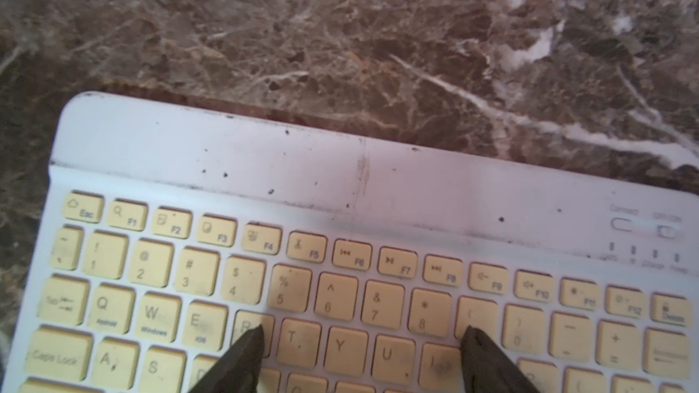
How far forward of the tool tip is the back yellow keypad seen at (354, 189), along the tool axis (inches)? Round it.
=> 1
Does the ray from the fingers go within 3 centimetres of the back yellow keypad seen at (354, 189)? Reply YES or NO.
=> NO
